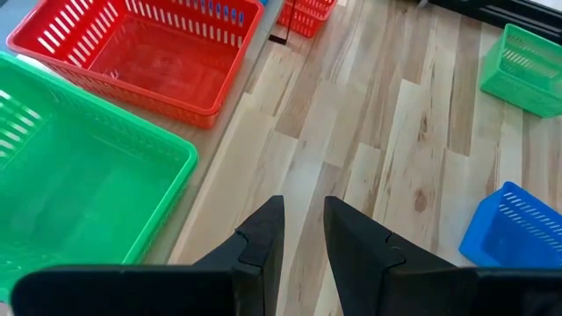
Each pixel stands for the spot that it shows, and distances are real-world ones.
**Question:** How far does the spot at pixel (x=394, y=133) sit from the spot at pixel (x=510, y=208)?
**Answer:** 19.3 cm

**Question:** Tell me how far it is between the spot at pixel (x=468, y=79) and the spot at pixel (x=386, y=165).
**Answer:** 24.5 cm

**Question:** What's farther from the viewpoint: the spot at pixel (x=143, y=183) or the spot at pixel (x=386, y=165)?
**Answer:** the spot at pixel (x=386, y=165)

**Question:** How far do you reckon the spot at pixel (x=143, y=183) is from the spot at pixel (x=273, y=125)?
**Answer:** 23.6 cm

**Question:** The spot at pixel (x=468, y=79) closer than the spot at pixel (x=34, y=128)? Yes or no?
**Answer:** no

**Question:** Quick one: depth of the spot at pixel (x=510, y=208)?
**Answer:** 40.4 cm

